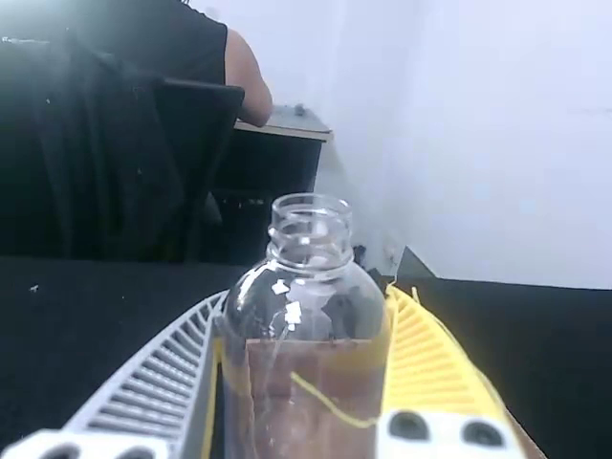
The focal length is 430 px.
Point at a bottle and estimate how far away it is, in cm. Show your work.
Pixel: (304, 322)
Opposite edges: (219, 326), (388, 326)
Size in pixels = 388 - 219 = 169 px
Actual size: about 4.3 cm
Depth = focal length * actual size / size in pixels = 430 * 4.3 / 169 = 10.9 cm
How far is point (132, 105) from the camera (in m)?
0.625
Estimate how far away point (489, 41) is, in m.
1.118
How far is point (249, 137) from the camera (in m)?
1.548
